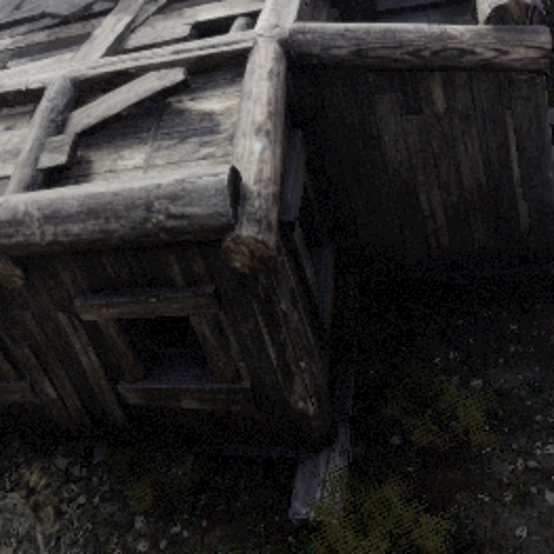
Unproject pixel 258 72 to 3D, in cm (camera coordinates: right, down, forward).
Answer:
(-19, -188, 603)

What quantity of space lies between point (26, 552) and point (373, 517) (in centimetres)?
330

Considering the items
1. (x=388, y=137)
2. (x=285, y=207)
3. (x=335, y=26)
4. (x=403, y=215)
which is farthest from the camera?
(x=403, y=215)

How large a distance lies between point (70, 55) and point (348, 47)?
3.21 m

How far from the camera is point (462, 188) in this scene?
287 inches

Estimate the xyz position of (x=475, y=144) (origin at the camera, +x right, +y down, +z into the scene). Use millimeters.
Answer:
(1919, -1351, 6925)

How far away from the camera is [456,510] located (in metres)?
6.22

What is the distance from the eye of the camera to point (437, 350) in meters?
7.56

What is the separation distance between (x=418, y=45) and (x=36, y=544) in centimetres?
599

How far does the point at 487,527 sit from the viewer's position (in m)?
6.06

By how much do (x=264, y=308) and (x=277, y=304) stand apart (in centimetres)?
11

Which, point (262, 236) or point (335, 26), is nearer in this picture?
point (262, 236)

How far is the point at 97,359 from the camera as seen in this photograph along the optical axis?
6.34 meters

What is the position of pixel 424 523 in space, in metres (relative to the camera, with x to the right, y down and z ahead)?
(1.17, 2.01, 6.05)

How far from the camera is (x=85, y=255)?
554cm

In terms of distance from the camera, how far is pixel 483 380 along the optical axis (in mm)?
7201

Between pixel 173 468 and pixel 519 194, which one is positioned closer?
pixel 173 468

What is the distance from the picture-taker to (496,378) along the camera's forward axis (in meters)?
7.20

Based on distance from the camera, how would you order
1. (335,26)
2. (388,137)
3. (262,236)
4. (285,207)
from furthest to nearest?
(388,137) → (335,26) → (285,207) → (262,236)

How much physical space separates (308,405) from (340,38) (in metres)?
3.43

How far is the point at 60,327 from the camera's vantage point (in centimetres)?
621

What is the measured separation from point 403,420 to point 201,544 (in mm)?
2215

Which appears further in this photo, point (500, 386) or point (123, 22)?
point (123, 22)
